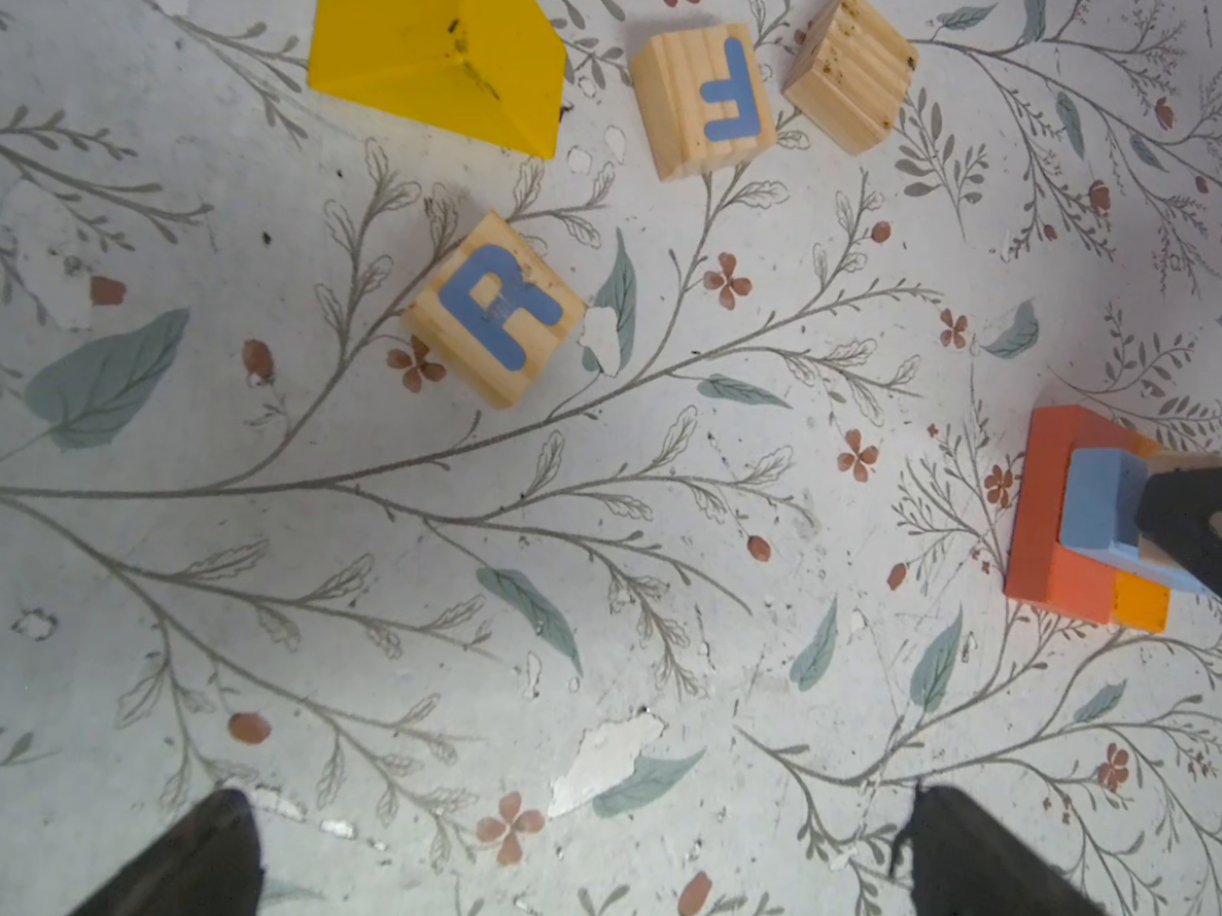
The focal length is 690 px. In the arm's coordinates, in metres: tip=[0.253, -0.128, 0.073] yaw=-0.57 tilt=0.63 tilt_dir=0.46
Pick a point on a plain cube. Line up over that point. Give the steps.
Plain cube: pixel (850, 68)
Where the gripper would land: (478, 688)
Offset right in the picture ≈ 0.101 m
Offset up in the picture ≈ 0.152 m
Picture right, in the arm's axes = (cos(yaw), sin(yaw)) = (cos(-0.57), sin(-0.57)) = (0.842, -0.540)
Picture up, in the arm's axes = (-sin(yaw), cos(yaw)) = (0.540, 0.842)
Move = offset right × picture right + offset up × picture up = 0.101 × (0.842, -0.540) + 0.152 × (0.540, 0.842) = (0.167, 0.073) m
New position = tip + move = (0.253, -0.128) + (0.167, 0.073) = (0.420, -0.055) m
Distance to move = √(0.167² + 0.073²) = 0.182 m
Lined up before moving (within 0.02 m)? 0.182 ≥ 0.02, so no
